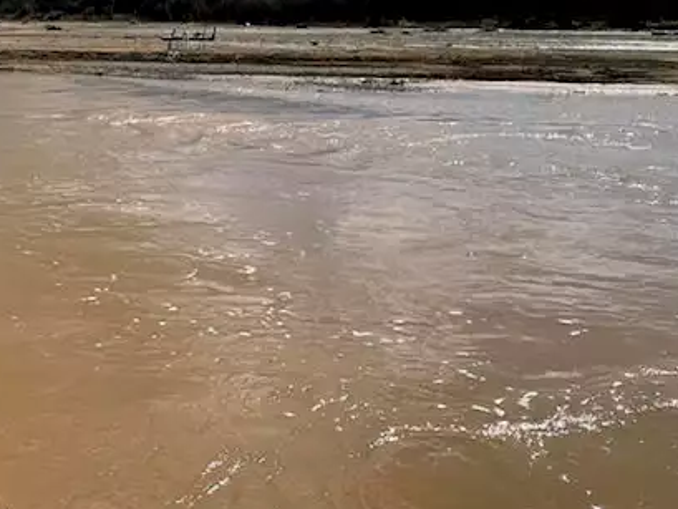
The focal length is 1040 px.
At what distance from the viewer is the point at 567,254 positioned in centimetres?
871

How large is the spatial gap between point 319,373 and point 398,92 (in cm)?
1585

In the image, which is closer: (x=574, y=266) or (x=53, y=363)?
(x=53, y=363)

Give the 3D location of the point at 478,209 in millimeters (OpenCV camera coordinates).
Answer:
(1249, -409, 10301)

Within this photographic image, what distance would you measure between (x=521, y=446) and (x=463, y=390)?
0.68m

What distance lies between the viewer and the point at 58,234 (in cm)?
864

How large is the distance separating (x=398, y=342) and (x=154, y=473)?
2.21 metres

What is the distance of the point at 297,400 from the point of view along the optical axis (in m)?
5.39

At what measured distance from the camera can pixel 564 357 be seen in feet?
20.5

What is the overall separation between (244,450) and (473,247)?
14.4 feet

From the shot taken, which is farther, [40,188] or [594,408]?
[40,188]

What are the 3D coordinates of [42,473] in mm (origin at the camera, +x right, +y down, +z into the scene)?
(-1303, 963, 4396)

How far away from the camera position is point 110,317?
6527 mm

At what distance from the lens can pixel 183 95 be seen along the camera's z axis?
784 inches

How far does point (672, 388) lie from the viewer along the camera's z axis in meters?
5.87

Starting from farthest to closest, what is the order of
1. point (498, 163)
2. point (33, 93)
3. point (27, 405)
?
1. point (33, 93)
2. point (498, 163)
3. point (27, 405)

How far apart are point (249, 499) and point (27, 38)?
3764 cm

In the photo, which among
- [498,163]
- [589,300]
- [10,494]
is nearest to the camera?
[10,494]

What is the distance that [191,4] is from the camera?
203 ft

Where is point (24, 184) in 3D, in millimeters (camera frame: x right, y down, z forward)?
(-3379, -759, 10823)

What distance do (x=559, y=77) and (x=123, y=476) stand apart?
2060cm

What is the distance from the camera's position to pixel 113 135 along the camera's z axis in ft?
47.8
